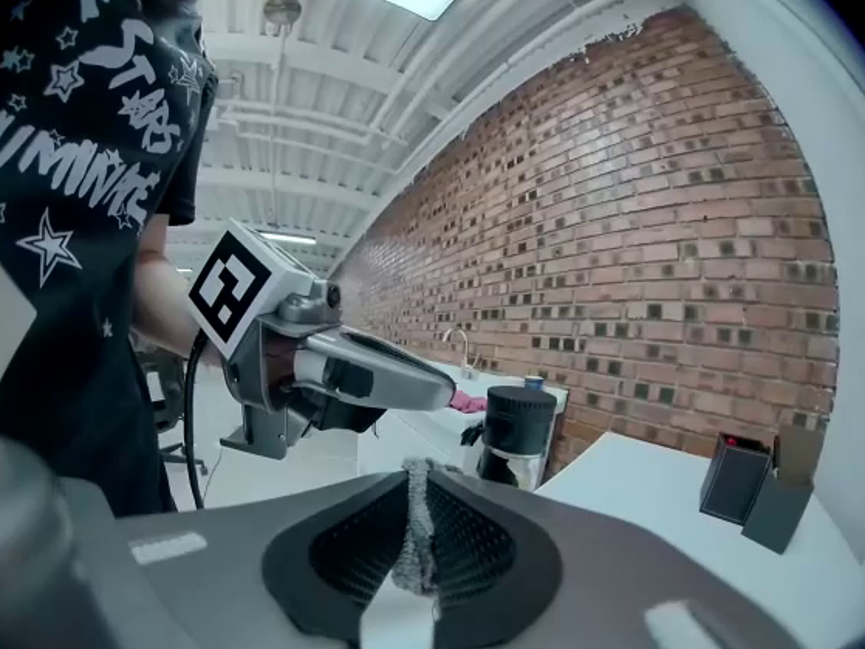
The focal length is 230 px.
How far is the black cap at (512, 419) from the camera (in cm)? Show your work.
Actual size ≈ 2.9 cm
Opposite edges: (485, 415), (551, 426)
Size in pixels = sqrt((551 - 485)^2 + (426 - 415)^2) = 67 px
Depth = focal length * actual size / size in pixels = 230 * 2.9 / 67 = 10.0 cm
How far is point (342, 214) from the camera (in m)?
3.17
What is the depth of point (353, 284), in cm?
330.6
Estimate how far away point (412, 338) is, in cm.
173.2
